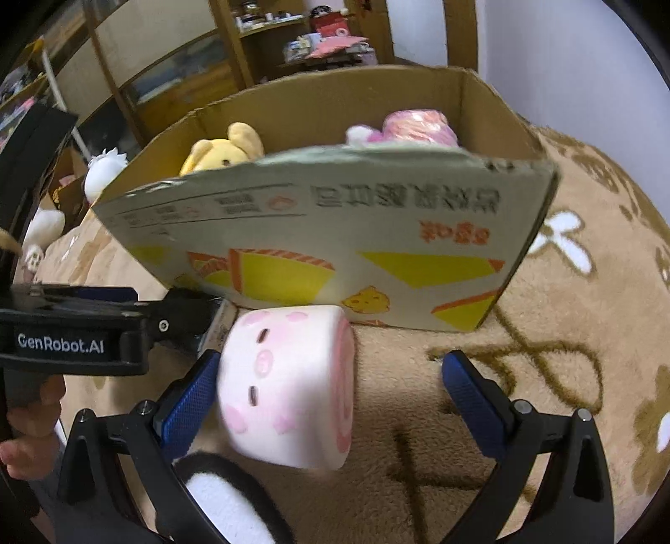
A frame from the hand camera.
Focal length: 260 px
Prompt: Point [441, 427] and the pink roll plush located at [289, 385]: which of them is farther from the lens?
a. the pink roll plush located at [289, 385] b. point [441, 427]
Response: b

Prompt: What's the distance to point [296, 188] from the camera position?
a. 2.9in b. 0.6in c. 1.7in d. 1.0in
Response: a

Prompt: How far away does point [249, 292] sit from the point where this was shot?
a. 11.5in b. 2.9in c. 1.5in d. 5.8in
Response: d

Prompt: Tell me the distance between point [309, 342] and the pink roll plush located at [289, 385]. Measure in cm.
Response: 1.8cm

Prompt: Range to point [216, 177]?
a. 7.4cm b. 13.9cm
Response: a

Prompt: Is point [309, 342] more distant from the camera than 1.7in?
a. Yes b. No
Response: a

